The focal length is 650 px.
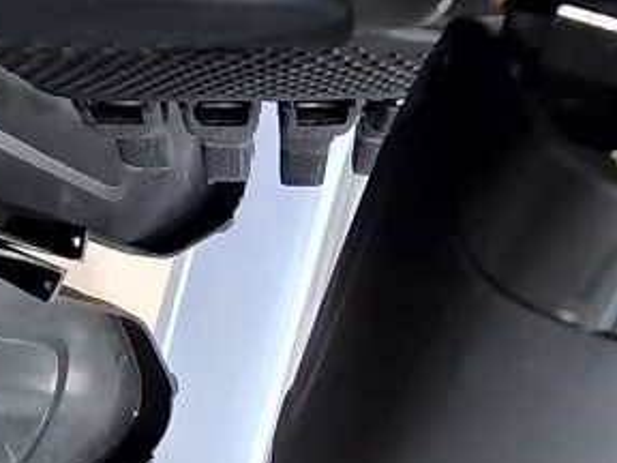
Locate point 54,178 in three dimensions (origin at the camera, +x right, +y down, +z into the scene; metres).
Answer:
(-0.111, -0.023, 0.275)

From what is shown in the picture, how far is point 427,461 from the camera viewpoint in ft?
0.236

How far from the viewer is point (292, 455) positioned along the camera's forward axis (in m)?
0.088

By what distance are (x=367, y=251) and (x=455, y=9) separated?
0.027 meters

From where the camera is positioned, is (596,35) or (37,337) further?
(37,337)

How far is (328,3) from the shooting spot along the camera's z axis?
0.058 m

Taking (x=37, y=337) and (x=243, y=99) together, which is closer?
(x=243, y=99)

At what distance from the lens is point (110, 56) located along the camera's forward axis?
8.2 cm

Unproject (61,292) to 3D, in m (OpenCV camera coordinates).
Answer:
(-0.118, 0.029, 0.301)

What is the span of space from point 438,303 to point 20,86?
0.223 metres

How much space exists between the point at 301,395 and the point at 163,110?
0.257 ft

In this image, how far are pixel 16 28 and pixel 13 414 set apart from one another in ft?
0.952

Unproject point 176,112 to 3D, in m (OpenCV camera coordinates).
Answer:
(-0.031, -0.028, 0.150)

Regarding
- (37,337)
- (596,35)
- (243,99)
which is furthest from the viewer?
(37,337)

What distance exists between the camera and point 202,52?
0.267 feet

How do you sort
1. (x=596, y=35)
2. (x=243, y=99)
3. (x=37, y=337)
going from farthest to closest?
(x=37, y=337), (x=243, y=99), (x=596, y=35)

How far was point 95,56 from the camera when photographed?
83mm

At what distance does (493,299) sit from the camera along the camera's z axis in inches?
2.46

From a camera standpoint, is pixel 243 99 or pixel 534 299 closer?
pixel 534 299

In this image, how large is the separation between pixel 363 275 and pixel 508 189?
0.068ft

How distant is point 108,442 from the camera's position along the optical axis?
1.198 feet

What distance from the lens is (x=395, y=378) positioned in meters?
0.071
